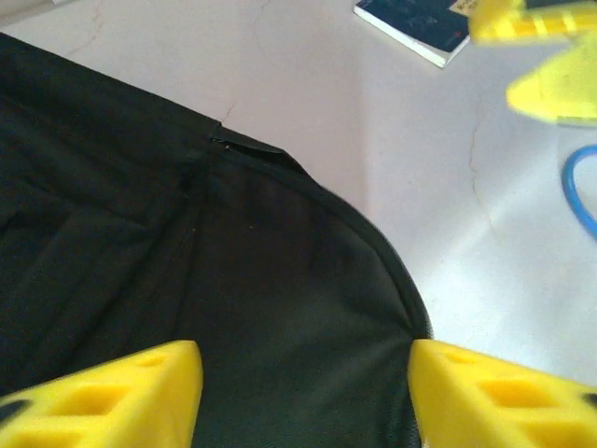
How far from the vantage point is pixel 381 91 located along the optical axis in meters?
0.391

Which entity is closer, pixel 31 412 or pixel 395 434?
pixel 31 412

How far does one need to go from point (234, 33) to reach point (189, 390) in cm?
40.5

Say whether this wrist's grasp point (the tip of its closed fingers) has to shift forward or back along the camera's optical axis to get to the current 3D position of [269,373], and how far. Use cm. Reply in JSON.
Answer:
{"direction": "forward", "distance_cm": 12.1}

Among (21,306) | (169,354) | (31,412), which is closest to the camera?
(31,412)

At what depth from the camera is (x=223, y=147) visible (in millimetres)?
253

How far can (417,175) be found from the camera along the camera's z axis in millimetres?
350

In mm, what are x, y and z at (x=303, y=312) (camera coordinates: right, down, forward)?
(3, 56, 230)

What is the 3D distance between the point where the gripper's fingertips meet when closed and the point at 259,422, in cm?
13.1

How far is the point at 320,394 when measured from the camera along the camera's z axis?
0.688ft

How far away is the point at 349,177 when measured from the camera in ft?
1.116

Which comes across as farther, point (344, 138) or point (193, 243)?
point (344, 138)

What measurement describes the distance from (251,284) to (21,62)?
208 mm

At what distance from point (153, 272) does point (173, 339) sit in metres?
0.043

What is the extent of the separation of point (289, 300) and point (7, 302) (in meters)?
0.154

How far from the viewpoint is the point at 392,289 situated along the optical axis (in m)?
0.227

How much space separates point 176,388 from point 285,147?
288mm

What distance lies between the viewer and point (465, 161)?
0.364 metres

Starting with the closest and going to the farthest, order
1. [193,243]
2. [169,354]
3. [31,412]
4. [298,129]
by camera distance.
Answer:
[31,412], [169,354], [193,243], [298,129]

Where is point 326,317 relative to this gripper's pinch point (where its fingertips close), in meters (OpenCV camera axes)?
(0.015, 0.024, 0.134)

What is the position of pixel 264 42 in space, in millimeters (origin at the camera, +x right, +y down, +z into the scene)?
(-38, -199, 402)

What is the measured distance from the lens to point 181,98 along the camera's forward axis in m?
0.358

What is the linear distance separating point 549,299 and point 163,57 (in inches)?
17.04

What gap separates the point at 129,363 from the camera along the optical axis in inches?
3.12

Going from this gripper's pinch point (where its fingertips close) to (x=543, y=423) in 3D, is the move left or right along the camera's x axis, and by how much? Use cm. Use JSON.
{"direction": "right", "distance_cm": 3.7}

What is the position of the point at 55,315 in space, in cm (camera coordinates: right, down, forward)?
(-13.3, 5.1, 19.8)

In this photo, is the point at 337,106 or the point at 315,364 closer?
the point at 315,364
